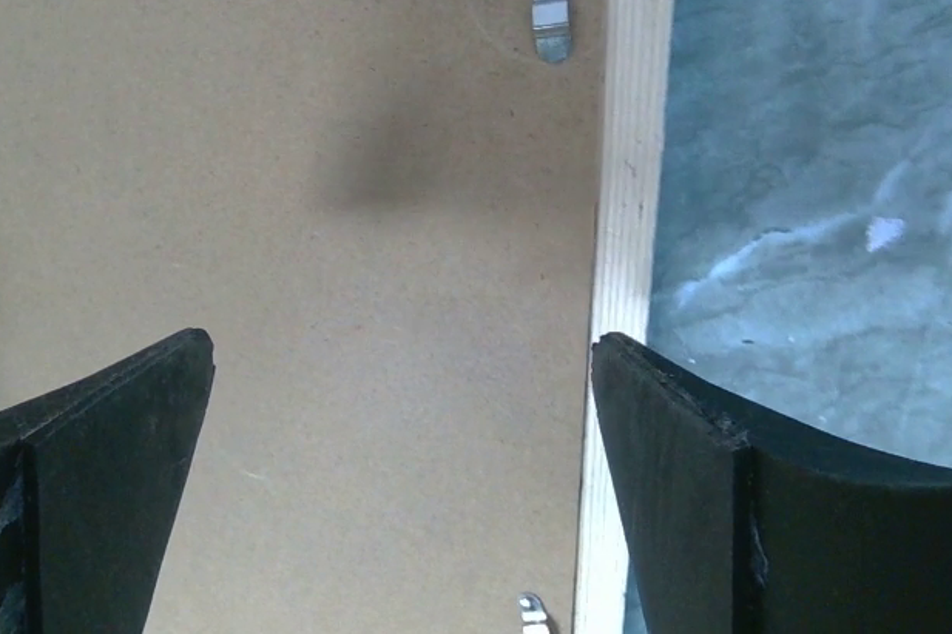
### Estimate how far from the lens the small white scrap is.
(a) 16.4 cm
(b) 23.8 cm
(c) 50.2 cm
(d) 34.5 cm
a

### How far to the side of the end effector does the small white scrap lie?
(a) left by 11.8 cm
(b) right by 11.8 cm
b

